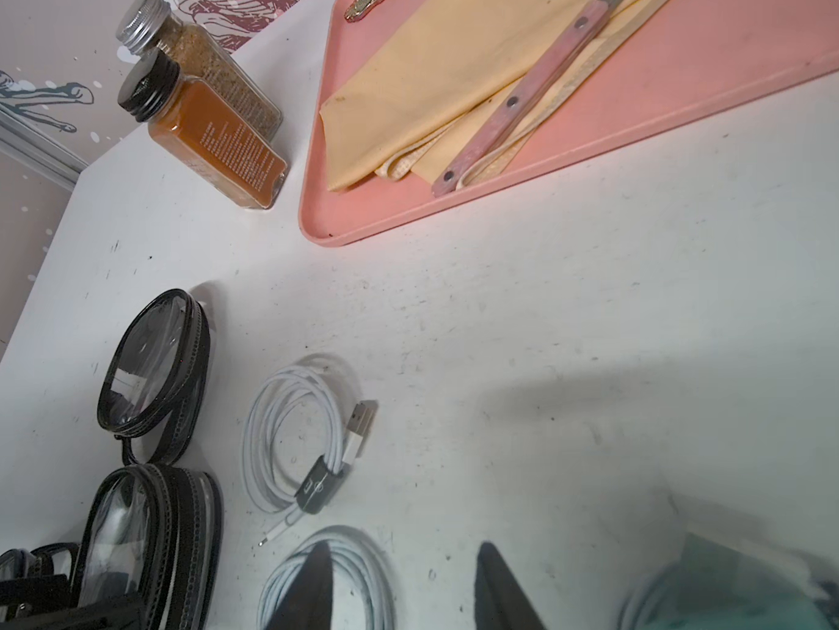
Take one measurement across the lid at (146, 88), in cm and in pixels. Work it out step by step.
Physical span ≈ 3.9 cm
Edge pixels: (129, 112), (169, 57)
Apparent span = sqrt((169 - 129)^2 + (112 - 57)^2) = 68 px
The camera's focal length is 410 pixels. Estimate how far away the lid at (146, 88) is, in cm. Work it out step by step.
Depth = focal length * physical span / apparent span = 410 * 3.9 / 68 = 23.5 cm
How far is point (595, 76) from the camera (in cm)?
20.2
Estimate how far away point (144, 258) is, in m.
0.418
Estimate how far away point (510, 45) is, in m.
0.228
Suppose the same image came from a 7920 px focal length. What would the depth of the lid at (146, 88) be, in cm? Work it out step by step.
Depth = focal length * physical span / apparent span = 7920 * 3.9 / 68 = 454.2 cm
